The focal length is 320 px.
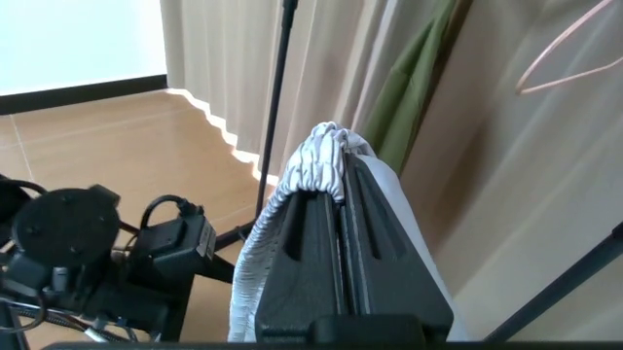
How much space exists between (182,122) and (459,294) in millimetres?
1461

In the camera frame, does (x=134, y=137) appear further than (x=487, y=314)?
Yes

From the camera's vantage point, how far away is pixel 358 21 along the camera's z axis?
725 millimetres

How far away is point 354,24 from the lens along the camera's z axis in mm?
731

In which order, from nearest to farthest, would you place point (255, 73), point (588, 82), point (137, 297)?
point (137, 297)
point (588, 82)
point (255, 73)

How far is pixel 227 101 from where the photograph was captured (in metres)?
1.221

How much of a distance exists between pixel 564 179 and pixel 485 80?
0.233m

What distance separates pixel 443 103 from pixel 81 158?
1512 mm

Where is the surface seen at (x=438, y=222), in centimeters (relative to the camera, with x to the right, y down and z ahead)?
(31.9, 11.2, 80.5)

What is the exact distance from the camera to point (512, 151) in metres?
0.628

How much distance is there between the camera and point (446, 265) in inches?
33.05

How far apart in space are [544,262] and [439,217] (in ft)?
0.749

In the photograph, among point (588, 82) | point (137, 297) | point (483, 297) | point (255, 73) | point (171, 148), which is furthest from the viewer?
point (171, 148)

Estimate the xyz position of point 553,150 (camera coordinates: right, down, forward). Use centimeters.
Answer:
(44.0, -5.1, 57.9)

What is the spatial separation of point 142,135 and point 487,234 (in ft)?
4.977

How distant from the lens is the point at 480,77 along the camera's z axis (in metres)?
0.611

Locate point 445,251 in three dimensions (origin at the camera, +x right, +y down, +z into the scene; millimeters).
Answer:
(345, 191, 826)

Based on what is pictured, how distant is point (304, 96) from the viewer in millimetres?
904

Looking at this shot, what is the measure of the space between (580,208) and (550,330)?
318mm

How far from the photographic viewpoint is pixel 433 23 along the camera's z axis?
0.535 m

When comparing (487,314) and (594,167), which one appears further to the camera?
(487,314)

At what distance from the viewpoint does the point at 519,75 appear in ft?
1.869

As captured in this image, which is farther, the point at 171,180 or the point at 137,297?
the point at 171,180
